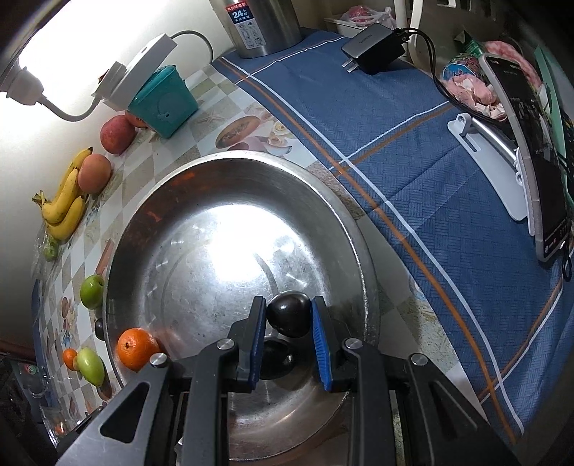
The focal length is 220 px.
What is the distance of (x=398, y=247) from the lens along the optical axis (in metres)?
0.132

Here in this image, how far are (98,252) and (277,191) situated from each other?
281 millimetres

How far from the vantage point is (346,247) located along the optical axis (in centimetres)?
11.3

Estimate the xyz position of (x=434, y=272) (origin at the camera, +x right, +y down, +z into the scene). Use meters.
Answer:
(0.097, 0.017, 0.119)

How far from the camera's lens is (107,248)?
8.82 inches

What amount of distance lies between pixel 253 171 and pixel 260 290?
0.084 m

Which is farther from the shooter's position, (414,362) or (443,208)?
(443,208)

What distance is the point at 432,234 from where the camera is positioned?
0.126 metres

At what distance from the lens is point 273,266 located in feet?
0.501

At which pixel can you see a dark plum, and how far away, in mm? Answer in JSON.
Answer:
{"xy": [288, 314], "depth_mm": 112}

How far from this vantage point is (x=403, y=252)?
130 mm

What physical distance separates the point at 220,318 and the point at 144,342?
73mm

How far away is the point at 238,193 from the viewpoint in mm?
169

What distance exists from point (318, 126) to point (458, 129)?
138 mm

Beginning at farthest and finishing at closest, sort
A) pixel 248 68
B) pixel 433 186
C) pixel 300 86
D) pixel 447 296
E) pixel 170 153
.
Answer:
pixel 248 68 → pixel 170 153 → pixel 300 86 → pixel 433 186 → pixel 447 296

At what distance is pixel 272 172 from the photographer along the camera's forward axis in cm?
14.1

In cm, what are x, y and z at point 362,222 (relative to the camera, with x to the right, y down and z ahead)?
(5.2, -1.7, 14.3)

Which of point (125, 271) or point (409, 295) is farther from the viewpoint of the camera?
point (125, 271)
